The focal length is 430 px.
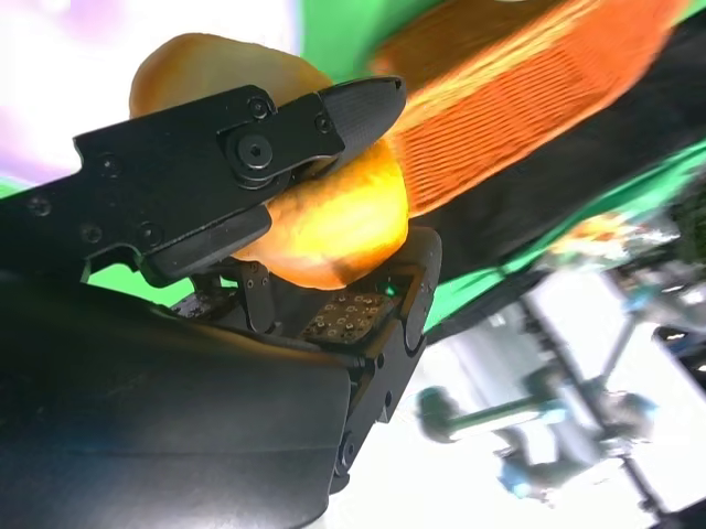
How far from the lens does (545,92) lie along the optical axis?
0.45m

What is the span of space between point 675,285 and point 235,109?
47.24 inches

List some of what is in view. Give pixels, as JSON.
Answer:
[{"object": "bread", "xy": [332, 215]}]

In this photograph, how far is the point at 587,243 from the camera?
916mm

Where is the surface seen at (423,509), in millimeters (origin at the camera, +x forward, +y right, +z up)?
(1595, 238, -926)

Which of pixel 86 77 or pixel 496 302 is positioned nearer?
pixel 86 77

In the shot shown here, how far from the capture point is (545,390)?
1.25 meters

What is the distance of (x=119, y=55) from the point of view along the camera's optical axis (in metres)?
0.23

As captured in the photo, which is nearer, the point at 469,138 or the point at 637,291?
the point at 469,138

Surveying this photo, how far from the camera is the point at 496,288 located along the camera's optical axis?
1.11 m

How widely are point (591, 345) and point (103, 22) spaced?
5.724ft

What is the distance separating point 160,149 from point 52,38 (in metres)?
0.20

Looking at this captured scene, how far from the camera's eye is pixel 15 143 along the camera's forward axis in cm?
24.0

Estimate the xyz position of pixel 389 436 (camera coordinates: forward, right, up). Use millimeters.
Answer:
(1671, 119, -680)

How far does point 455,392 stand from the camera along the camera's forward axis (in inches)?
64.69

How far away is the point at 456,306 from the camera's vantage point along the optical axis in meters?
1.03

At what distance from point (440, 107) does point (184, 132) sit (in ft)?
1.33
